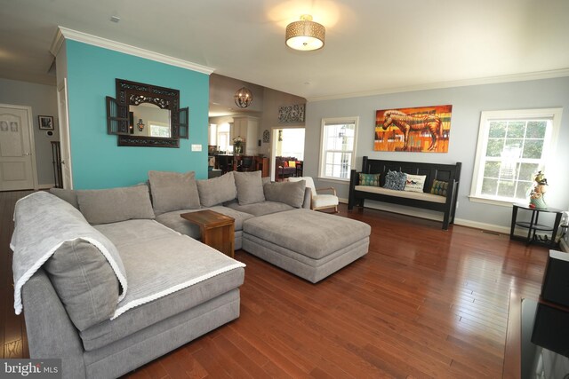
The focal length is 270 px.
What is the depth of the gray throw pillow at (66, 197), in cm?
269.3
